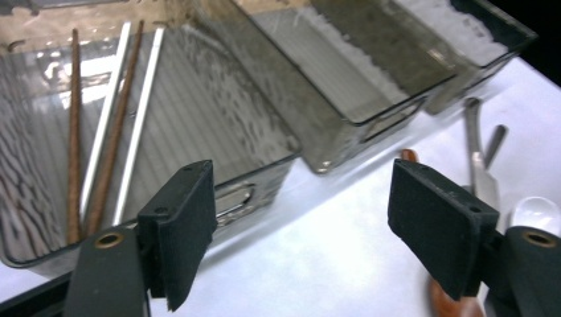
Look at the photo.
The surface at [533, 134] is 0.0 centimeters above the table.
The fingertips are 12.5 centimeters off the table.
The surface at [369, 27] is 4.8 centimeters above the table.
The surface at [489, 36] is 4.9 centimeters above the table.
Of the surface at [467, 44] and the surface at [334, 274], the surface at [334, 274] is lower.
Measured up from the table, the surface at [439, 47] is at 6.8 centimeters.
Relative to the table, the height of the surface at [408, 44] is 6.5 centimeters.
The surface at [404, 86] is 2.8 centimeters above the table.
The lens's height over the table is 22.0 centimeters.
